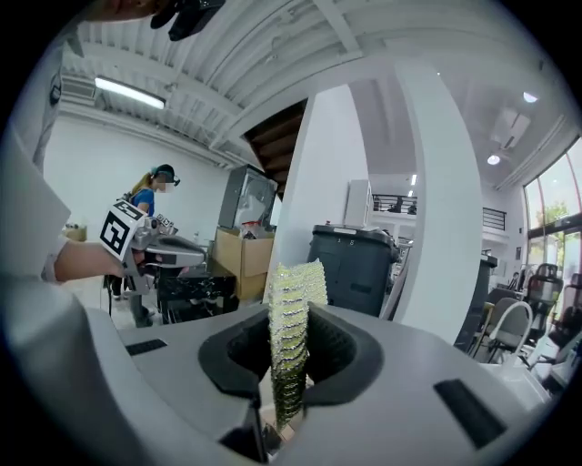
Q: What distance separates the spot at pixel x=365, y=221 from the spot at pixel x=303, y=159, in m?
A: 1.32 meters
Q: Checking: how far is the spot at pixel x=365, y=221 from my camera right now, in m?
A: 1.87 meters
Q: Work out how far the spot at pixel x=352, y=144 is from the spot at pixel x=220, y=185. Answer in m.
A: 3.14 meters
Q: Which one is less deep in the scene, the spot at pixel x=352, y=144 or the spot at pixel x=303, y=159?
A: The spot at pixel x=303, y=159
